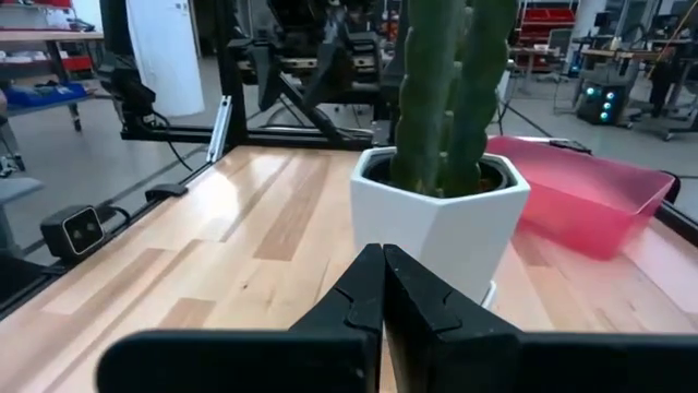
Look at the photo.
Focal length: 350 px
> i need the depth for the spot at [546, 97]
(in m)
5.146
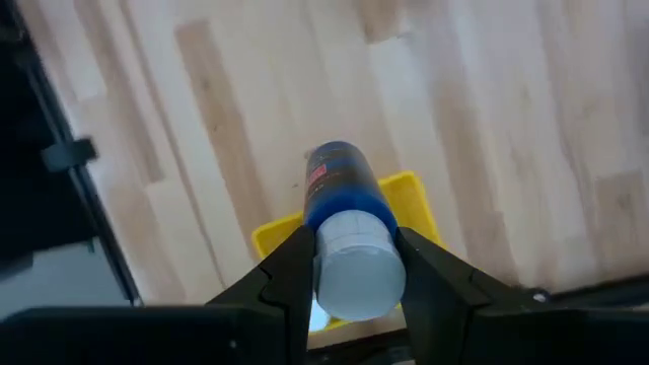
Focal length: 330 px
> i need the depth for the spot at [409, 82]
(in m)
0.316
